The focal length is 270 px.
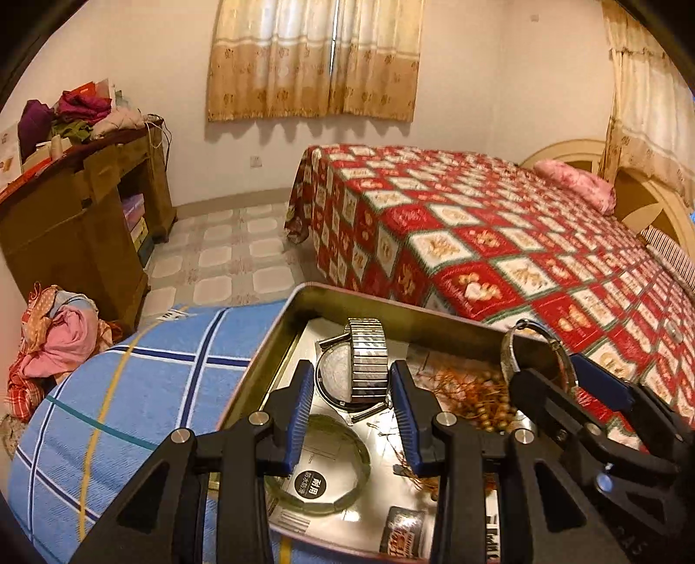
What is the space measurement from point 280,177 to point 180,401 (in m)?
1.949

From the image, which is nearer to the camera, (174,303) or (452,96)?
(174,303)

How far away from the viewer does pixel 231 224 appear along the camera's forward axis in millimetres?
1607

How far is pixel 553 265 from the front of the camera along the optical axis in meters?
0.359

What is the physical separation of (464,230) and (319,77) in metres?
1.671

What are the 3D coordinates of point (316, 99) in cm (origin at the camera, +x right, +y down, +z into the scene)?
(-23.1, -134.1, 141.9)

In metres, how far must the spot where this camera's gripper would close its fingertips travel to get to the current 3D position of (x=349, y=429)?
0.051

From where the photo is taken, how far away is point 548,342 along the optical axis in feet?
0.505

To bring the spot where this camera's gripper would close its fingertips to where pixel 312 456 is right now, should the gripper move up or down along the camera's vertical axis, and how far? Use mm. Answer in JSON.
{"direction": "down", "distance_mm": 60}

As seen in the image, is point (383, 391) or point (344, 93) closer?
point (383, 391)

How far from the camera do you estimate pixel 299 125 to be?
1.570 meters

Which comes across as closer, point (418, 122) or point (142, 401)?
point (142, 401)

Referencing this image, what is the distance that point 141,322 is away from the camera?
0.921 metres

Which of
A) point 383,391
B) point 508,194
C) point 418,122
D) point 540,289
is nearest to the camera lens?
point 383,391

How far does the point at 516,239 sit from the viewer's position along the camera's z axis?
0.412 meters

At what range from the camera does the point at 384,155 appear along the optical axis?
2.777 ft

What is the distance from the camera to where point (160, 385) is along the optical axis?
160 mm

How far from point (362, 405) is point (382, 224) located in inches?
16.25

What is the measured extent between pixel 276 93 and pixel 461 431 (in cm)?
191.5

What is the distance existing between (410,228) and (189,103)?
1.793 m

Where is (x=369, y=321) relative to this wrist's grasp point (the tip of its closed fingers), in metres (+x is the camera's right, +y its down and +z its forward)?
(0.010, -0.024, 0.003)

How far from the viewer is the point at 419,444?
69mm

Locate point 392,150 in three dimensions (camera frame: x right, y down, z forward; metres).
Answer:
(0.171, -0.601, 0.956)

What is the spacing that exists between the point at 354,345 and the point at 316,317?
0.091m

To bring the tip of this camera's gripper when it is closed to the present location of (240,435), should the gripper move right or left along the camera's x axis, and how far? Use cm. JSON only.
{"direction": "left", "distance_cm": 3.3}

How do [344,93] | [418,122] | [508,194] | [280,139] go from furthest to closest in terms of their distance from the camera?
[418,122], [280,139], [344,93], [508,194]

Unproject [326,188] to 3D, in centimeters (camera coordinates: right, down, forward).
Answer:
(-7.3, -34.5, 77.8)
